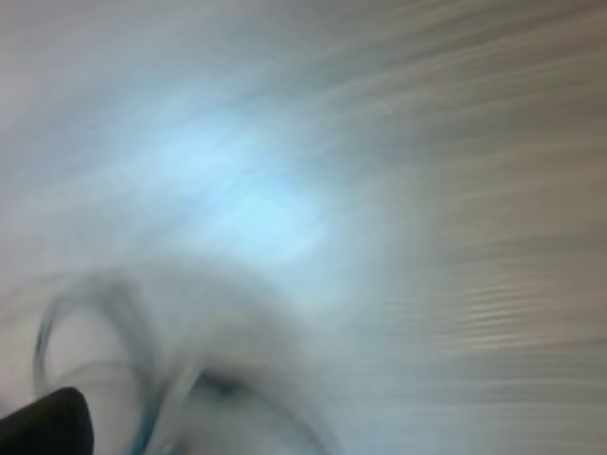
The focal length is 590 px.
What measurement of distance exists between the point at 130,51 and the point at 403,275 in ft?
0.729

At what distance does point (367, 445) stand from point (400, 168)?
0.155m

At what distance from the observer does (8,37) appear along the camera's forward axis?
43.9cm

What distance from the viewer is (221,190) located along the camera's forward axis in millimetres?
356

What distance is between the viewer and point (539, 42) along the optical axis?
0.808 feet

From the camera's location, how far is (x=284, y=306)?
13.52 inches

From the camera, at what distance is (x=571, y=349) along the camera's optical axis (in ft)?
0.849

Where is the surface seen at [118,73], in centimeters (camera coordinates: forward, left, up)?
(38.6, 11.6, 9.9)

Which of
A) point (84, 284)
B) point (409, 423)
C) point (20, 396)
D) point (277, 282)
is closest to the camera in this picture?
point (409, 423)

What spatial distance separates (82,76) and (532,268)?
0.312 meters

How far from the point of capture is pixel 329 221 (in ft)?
1.045

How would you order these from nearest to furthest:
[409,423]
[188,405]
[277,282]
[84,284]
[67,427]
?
[67,427], [409,423], [277,282], [188,405], [84,284]

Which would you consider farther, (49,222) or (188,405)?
(49,222)

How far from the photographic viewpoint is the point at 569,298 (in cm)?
25.6

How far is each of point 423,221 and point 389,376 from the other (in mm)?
87

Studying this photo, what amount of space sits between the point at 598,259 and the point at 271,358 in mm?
194

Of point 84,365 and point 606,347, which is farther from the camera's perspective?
point 84,365

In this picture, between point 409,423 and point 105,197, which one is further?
point 105,197

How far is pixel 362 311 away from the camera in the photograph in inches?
12.45

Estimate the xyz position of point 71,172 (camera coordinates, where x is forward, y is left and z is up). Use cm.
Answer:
(42.4, 15.7, 3.8)

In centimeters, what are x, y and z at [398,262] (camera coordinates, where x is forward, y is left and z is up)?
(30.0, -5.0, -1.8)

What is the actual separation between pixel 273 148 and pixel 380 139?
0.066m

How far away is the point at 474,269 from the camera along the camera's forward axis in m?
0.278
